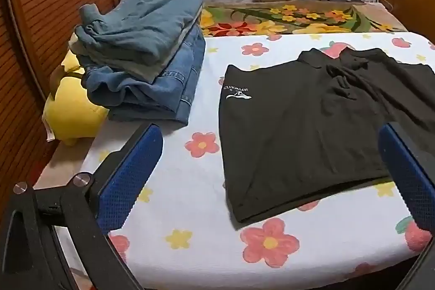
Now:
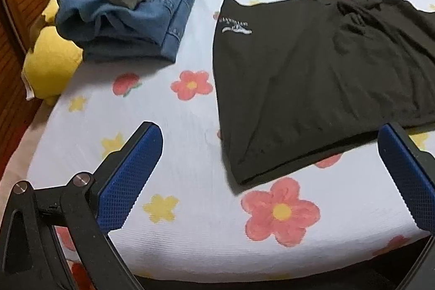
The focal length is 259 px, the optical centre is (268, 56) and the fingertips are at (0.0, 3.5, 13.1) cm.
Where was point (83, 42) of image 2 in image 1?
[110, 106]
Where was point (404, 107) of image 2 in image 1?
[375, 160]
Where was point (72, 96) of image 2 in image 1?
[100, 148]
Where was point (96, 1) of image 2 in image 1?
[120, 75]
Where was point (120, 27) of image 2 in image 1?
[141, 97]
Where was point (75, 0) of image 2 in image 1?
[103, 75]
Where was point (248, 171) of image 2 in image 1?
[246, 212]
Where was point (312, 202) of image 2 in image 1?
[294, 236]
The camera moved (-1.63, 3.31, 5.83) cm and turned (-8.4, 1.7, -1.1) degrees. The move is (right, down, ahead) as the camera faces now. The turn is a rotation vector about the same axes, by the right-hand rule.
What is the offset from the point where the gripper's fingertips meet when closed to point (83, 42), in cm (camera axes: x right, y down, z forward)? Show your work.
Same point in image 1: (110, 106)
Lens distortion: too large to triangulate
Estimated depth ≈ 22.8 cm
Right of the camera ≈ -20.0 cm
Down from the camera ≈ -1.6 cm
From the fingertips = (right, down, depth) - fingertips = (-20.0, -1.6, 22.8) - (0.0, 3.5, 13.1) = (-20.0, -5.1, 9.7) cm
Between the fingers? no
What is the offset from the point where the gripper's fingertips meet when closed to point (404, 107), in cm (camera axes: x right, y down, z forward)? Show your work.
Same point in image 1: (375, 160)
Lens distortion: significant, but it mostly cancels in the depth
Corrected for the turn = (375, 160) rotated by (8.4, -1.7, 1.1) degrees = (360, 119)
Shift in x = 360 - 404 = -44 px
Pixels from centre = 360 - 268 = 92 px
Depth = (focal length · move right - pixels from centre · move ahead) / shift = (259 · (-1.63) - 92 · 5.83) / (-44) = (-422.17 - 536.36) / (-44) = -958.53 / (-44) = 21.8 cm
Right of the camera ≈ 12.9 cm
Down from the camera ≈ 4.8 cm
From the fingertips = (right, down, depth) - fingertips = (12.9, 4.8, 21.8) - (0.0, 3.5, 13.1) = (12.9, 1.3, 8.7) cm
Between the fingers? no
